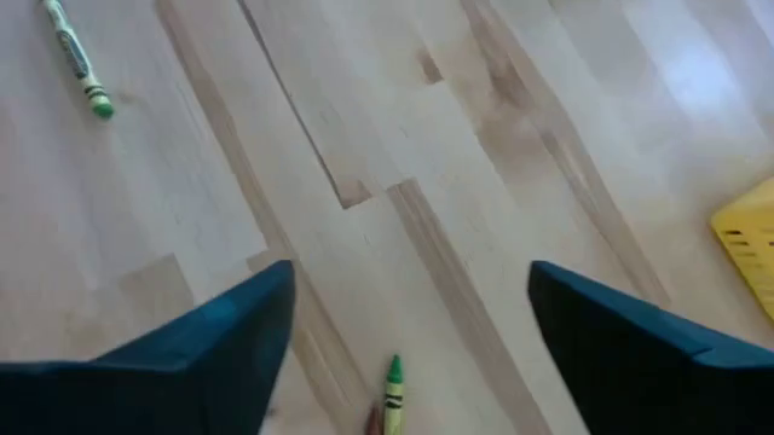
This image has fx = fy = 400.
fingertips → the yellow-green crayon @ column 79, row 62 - 8.6 in
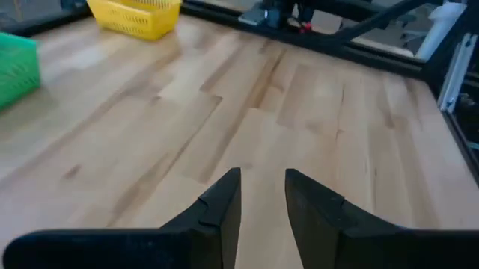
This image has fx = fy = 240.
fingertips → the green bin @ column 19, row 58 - 13.5 in
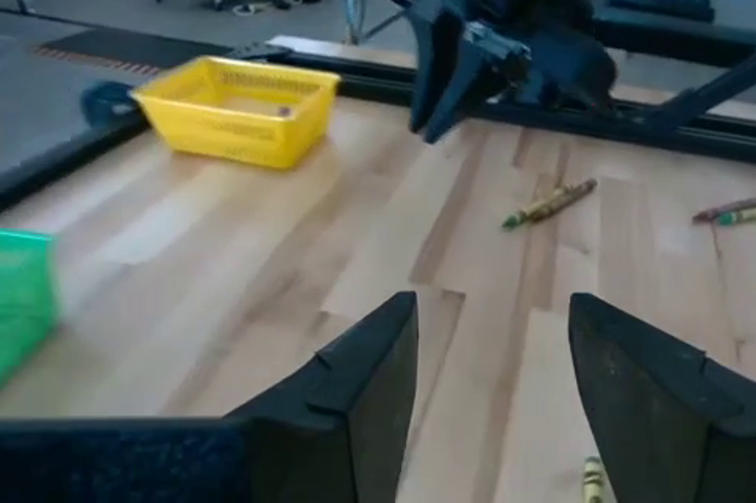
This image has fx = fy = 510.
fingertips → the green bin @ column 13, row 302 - 11.2 in
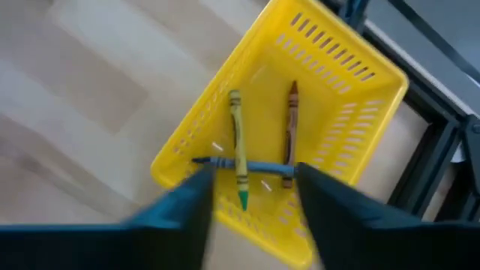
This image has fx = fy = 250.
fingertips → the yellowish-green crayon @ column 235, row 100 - 3.8 in
